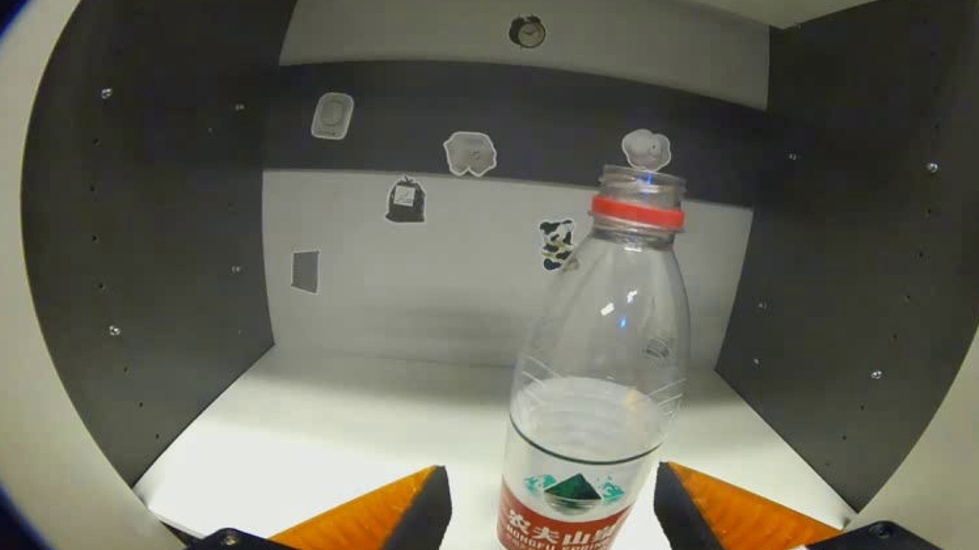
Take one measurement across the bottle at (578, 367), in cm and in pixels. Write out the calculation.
Actual size ≈ 5.6 cm
Edges: (519, 356), (682, 386)
Apparent size = √((682 - 519)² + (386 - 356)²) = 166 px
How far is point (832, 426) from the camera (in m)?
0.24
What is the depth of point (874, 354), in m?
0.22
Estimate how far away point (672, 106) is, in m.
0.35
